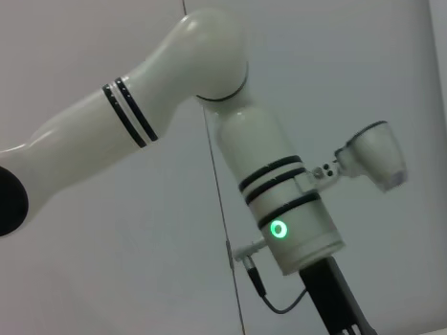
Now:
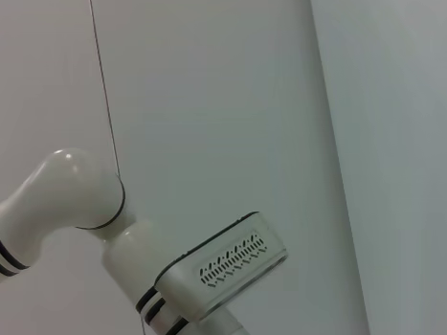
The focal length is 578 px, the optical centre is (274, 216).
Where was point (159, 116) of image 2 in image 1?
[236, 7]
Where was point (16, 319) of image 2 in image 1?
[104, 221]
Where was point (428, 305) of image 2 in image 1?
out of view
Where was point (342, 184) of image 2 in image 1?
[437, 78]
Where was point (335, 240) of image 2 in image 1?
[427, 142]
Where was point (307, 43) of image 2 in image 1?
out of view
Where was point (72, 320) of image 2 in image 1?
[157, 223]
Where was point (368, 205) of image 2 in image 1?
out of view
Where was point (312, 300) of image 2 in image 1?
[400, 206]
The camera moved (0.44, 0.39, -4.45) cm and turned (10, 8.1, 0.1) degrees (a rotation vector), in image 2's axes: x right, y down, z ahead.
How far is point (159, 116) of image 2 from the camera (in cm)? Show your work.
In image 1: (236, 7)
Lens distortion: small
Without the rotation = (236, 7) rotated by (-10, -8.1, -0.1) degrees = (156, 113)
Disparity in x = 156 - 159 = -3 px, too small to triangulate
Depth: about 92.5 cm
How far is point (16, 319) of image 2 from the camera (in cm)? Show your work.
In image 1: (104, 221)
Lens distortion: small
Without the rotation = (104, 221) rotated by (-10, -8.1, -0.1) degrees = (7, 327)
Disparity in x = 7 - 16 = -9 px, too small to triangulate
Depth: about 83.7 cm
